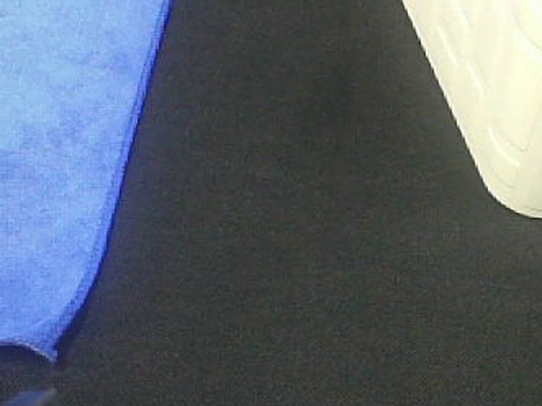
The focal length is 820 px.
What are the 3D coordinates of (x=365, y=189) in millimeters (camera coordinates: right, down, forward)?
(54, -8, 467)

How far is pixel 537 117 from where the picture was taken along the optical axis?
0.389m

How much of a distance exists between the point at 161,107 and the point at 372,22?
16.1 centimetres

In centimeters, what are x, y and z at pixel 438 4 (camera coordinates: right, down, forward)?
(10.1, -12.0, 49.7)

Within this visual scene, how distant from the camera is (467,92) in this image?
18.32 inches

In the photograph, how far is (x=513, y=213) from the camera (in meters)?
0.454

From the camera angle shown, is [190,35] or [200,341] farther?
[190,35]

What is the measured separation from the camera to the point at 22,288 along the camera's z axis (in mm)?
427

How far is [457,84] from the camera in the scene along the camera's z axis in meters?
0.484

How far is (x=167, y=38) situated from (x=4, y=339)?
9.30 inches

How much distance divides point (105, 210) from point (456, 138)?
21.0cm

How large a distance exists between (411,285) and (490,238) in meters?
0.056

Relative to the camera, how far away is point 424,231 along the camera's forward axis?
447 millimetres

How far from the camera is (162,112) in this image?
0.507 meters

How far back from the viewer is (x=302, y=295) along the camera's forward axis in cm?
42.0

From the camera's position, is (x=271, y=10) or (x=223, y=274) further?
(x=271, y=10)

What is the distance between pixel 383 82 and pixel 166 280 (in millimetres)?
198

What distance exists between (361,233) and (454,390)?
10.3cm

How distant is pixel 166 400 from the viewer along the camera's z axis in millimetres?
384

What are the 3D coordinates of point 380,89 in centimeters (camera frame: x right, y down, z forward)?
(7.0, -7.3, 52.1)
